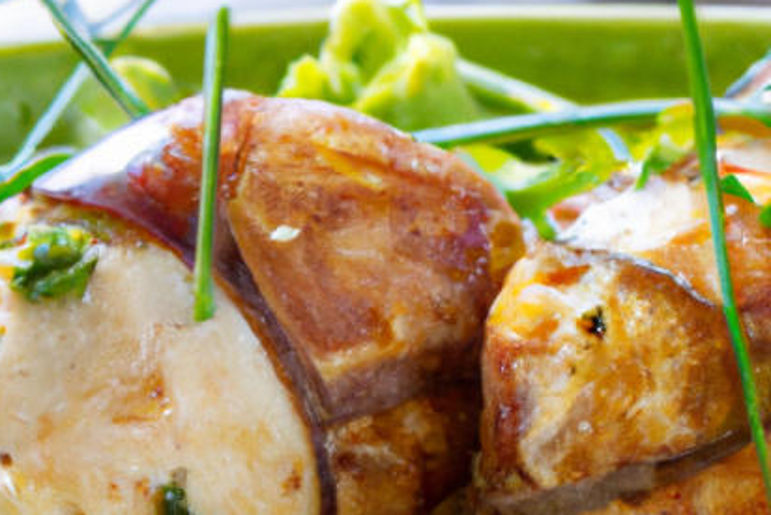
Q1. Order the yellow-green vegetable piece @ (384, 64) and the rolled meat slice @ (240, 386) by distance to the camera: which is closest?
A1. rolled meat slice

Q2. Guess how far the chopped chive garnish @ (717, 238) is from the lens. Use millimetres. Just the number.
A2. 182

Q3. Tell me how far into the scene pixel (72, 500) sits, measured from the camera. Use millimetres. Just the number.
A3. 194

Q4. how far is it the green herb filling @ (55, 263) to the yellow-green vegetable piece @ (384, 64)
Use millimetres. Just the number.
A4. 95

Q5. So how far is the chopped chive garnish @ (717, 238) from the rolled meat slice @ (240, 386)? Use millimetres. Just the number.
A5. 50

